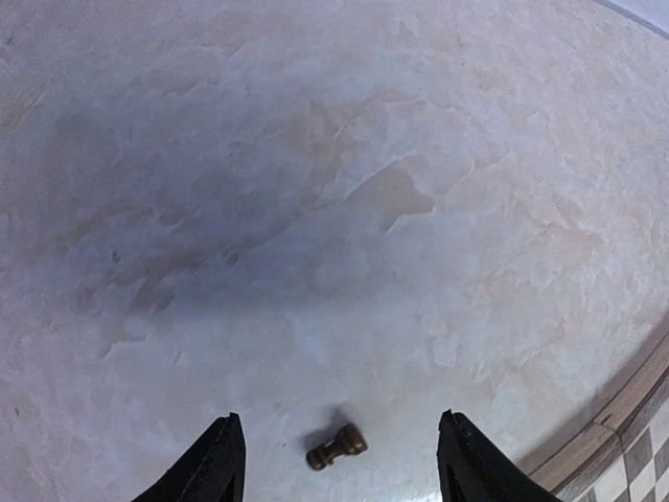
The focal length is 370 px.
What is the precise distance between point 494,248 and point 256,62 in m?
0.158

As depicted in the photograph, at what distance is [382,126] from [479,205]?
0.065 m

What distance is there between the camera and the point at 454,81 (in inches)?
7.41

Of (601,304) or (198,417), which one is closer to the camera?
(198,417)

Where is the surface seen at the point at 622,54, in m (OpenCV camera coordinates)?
(0.249, -0.170, 0.220)

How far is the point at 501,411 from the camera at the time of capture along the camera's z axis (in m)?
0.170

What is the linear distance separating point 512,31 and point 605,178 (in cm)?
11.7

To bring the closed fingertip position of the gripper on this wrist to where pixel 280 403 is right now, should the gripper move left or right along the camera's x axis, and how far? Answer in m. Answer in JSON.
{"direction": "left", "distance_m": 0.026}

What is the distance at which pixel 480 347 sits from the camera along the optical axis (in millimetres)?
173

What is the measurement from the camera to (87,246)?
0.153 metres

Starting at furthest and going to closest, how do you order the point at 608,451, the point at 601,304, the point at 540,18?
the point at 540,18 > the point at 601,304 > the point at 608,451

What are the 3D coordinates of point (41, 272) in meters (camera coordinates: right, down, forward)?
(-0.152, 0.011, 0.148)

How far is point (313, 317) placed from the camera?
0.164 meters

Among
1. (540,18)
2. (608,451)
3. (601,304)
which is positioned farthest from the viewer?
(540,18)

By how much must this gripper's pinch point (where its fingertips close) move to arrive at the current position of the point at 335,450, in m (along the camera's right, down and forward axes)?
(-0.002, 0.041, 0.060)

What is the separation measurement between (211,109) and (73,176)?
0.081m

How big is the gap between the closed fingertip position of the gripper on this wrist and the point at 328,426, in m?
0.072

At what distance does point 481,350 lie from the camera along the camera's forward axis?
0.173 meters

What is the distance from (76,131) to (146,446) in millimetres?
167

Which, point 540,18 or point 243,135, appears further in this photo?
point 540,18

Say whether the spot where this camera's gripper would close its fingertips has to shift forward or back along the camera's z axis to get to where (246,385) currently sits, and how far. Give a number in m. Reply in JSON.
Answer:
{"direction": "forward", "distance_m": 0.063}

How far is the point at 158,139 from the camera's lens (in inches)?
6.44

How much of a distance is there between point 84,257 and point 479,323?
199mm

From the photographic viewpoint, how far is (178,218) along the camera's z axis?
0.528 feet

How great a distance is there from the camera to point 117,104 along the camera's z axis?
162mm

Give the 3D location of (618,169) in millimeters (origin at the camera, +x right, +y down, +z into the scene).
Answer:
(196, -57, 200)
